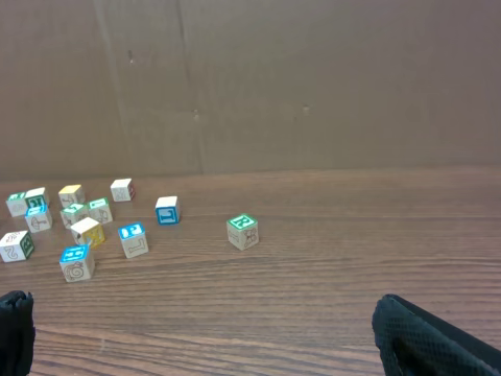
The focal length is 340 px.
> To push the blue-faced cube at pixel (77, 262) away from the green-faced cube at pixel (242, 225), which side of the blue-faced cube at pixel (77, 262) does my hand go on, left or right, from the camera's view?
Right
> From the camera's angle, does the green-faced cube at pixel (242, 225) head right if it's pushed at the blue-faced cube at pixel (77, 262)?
No
